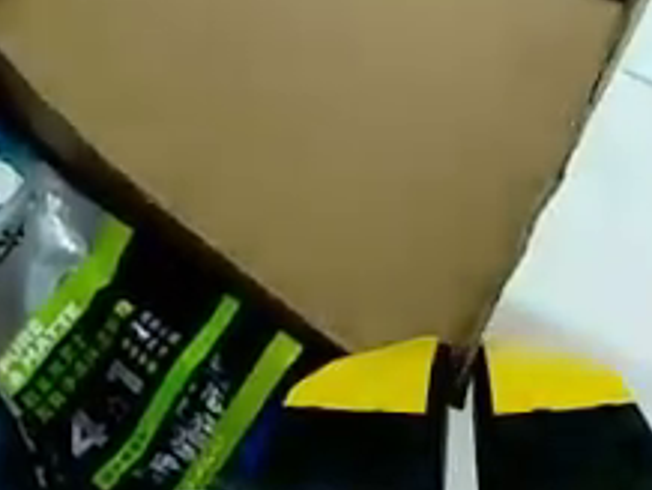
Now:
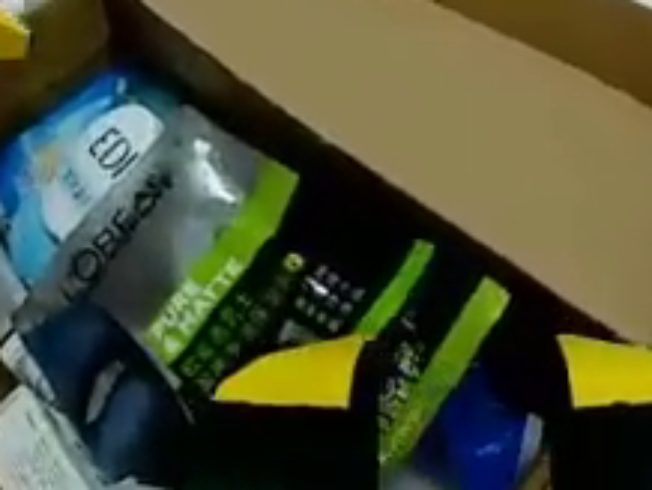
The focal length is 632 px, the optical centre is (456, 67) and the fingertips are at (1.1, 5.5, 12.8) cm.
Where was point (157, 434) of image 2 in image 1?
[1, 458]
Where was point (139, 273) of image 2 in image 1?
out of view
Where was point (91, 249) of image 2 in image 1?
out of view
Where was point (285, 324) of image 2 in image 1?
[112, 363]
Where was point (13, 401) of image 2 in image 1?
out of view
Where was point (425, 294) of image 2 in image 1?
[229, 342]
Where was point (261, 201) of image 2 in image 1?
[100, 253]
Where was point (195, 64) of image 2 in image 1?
[51, 124]
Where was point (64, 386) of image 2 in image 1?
out of view
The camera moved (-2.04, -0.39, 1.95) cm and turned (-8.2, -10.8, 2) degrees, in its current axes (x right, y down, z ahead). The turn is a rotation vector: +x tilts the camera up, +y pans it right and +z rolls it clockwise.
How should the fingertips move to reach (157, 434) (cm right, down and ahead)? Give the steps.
Match in image 1: (1, 458)
Lens distortion: too large to triangulate
Estimated depth ≈ 14.3 cm
Right of the camera ≈ -8.5 cm
Down from the camera ≈ 10.5 cm
Offset = (right, down, depth) - fingertips = (-8.5, 10.5, 14.3) - (1.1, 5.5, 12.8) = (-9.6, 5.0, 1.5) cm
Between the fingers? no
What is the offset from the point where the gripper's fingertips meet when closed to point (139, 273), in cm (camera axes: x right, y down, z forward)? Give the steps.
Match in image 1: out of view, so can't triangulate
Estimated depth ≈ 18.6 cm
Right of the camera ≈ -10.7 cm
Down from the camera ≈ 7.0 cm
Offset = (right, down, depth) - fingertips = (-10.7, 7.0, 18.6) - (1.1, 5.5, 12.8) = (-11.8, 1.5, 5.8) cm
Between the fingers? no
